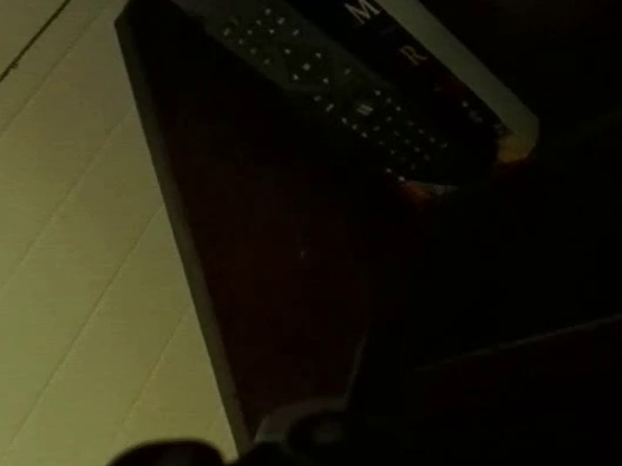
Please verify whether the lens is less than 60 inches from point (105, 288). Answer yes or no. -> yes
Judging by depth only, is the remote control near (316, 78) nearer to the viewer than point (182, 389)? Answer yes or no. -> yes
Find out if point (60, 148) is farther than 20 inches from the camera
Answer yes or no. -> yes
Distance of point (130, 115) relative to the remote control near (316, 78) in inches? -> 23.4
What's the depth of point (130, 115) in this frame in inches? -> 40.2
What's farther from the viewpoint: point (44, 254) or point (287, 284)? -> point (44, 254)
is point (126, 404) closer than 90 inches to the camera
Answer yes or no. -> yes
